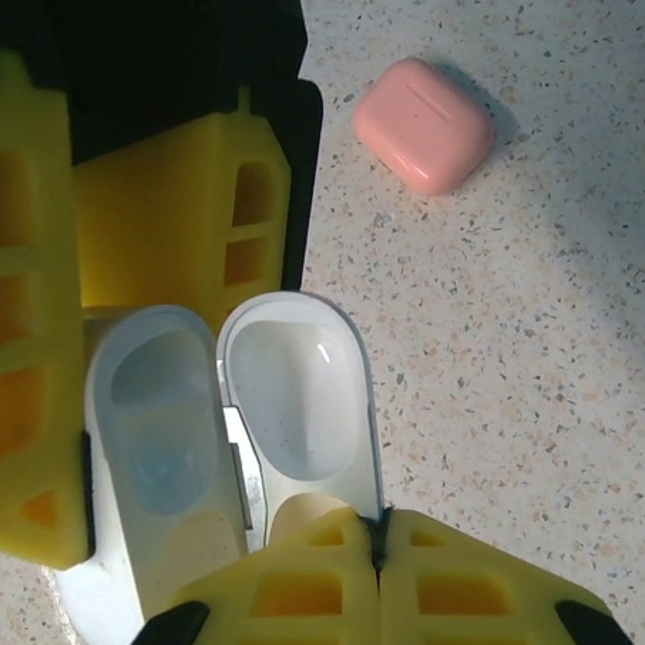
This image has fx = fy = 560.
estimated width of the small pink case: 5.8 centimeters
the small pink case depth estimate: 23.3 centimeters
